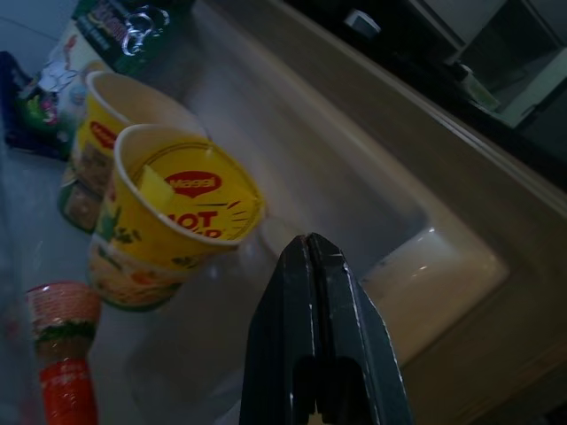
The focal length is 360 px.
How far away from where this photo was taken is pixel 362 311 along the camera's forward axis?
0.076 metres

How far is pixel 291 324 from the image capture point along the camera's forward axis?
69 mm

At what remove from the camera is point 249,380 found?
7.0 cm

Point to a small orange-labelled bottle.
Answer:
(63, 353)

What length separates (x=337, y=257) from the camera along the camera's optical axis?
89mm

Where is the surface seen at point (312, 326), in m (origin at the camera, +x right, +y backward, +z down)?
(0.005, -0.070, 0.022)

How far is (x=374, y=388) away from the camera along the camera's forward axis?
63 mm

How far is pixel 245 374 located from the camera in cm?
7.2

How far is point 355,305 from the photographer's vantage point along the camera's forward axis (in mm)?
76

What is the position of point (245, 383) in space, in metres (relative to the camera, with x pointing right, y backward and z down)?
(-0.008, -0.070, 0.033)

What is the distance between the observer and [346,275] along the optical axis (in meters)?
0.083

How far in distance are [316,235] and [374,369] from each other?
41 millimetres

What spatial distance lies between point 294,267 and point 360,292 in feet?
0.052
